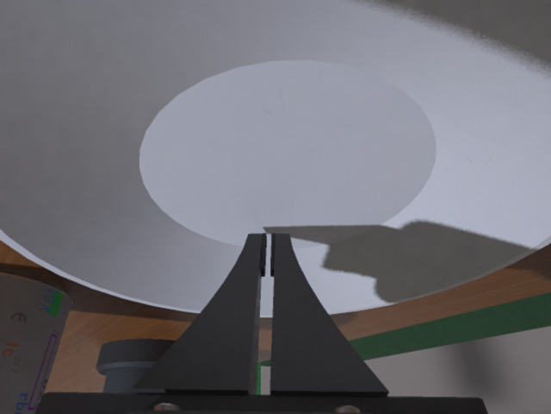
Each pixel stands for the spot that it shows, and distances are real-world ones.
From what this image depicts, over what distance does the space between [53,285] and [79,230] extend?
0.090m

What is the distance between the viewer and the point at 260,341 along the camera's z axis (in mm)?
292

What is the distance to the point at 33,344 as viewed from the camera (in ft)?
0.484

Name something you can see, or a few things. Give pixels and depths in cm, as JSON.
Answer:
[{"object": "plate", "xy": [275, 142], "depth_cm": 8.4}]

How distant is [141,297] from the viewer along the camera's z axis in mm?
127

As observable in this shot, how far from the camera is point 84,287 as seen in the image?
17.5cm

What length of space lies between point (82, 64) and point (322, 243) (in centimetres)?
9.9

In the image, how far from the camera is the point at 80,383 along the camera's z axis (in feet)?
1.639

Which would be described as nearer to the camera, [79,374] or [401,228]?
[401,228]

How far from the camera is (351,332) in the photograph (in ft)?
0.899

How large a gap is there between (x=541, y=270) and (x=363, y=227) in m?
0.118

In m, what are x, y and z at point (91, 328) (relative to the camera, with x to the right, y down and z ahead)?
(-0.132, 0.087, 0.242)

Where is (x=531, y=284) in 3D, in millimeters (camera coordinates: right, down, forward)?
(143, 43, 188)

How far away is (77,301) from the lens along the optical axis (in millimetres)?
193

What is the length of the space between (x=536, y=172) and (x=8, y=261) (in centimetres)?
19.2

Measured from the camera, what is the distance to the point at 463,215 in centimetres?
10.2

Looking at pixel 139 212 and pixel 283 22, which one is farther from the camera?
pixel 139 212

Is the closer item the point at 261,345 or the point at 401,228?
the point at 401,228
